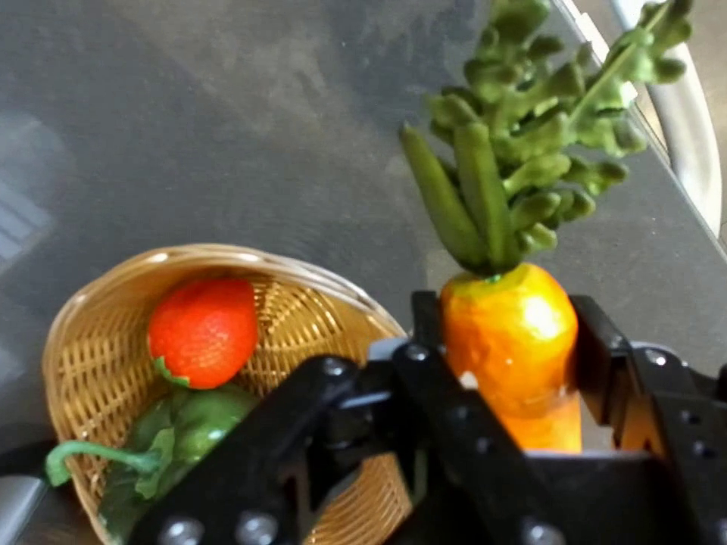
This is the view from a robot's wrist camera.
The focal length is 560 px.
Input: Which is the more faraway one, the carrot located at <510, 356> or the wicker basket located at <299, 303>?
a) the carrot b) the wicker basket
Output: b) the wicker basket
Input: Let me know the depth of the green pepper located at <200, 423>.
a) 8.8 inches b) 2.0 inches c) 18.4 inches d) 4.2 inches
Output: a) 8.8 inches
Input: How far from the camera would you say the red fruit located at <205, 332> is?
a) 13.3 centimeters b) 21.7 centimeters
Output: b) 21.7 centimeters
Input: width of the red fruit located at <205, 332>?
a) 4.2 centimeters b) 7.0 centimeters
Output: a) 4.2 centimeters
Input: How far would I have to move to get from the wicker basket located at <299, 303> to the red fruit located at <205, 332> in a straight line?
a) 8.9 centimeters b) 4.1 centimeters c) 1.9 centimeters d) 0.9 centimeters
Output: b) 4.1 centimeters
